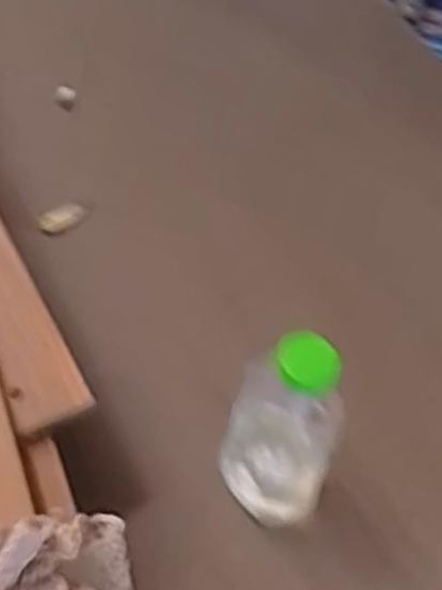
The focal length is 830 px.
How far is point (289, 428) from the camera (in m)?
0.604
